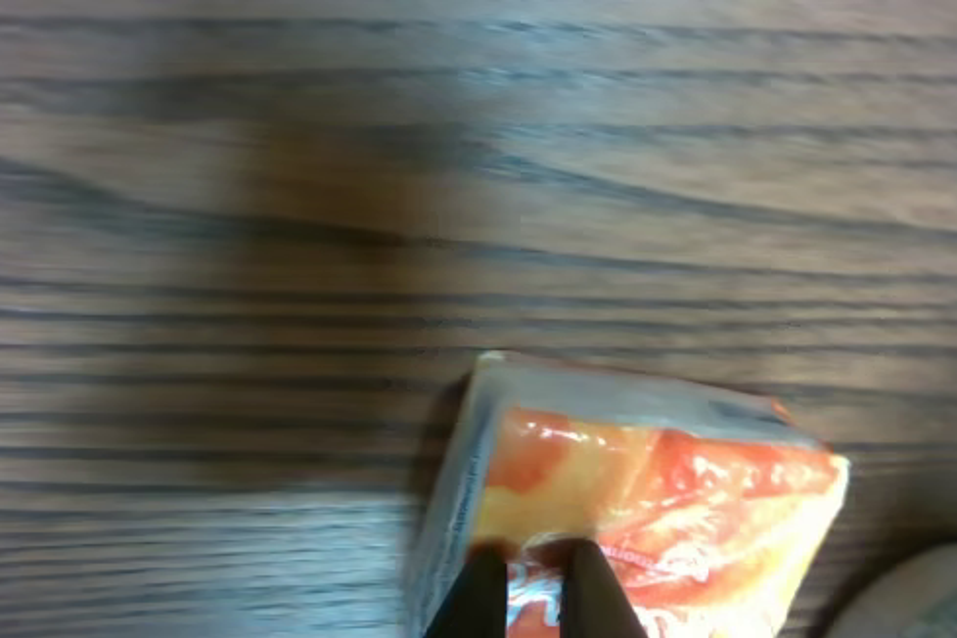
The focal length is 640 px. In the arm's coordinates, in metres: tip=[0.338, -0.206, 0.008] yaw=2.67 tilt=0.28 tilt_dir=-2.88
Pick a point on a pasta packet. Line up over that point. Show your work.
Pasta packet: at (658, 466)
Going straight down, the gripper lands at: (516, 579)
Error right in the image ≈ 0.021 m
Error up in the image ≈ 0.016 m
Image right, in the arm's axes = (cos(yaw), sin(yaw)) = (cos(2.67), sin(2.67)) = (-0.891, 0.454)
Image up, in the arm's axes = (-sin(yaw), cos(yaw)) = (-0.454, -0.891)
Move = error right · image right + error up · image up = 0.021 · (-0.891, 0.454) + 0.016 · (-0.454, -0.891) = (-0.026, -0.005) m
New position = tip + move = (0.338, -0.206) + (-0.026, -0.005) = (0.312, -0.211) m
Length of the move = √((-0.026)² + (-0.005)²) = 0.026 m
Lined up already (within 0.02 m)? 0.026 ≥ 0.02, so no
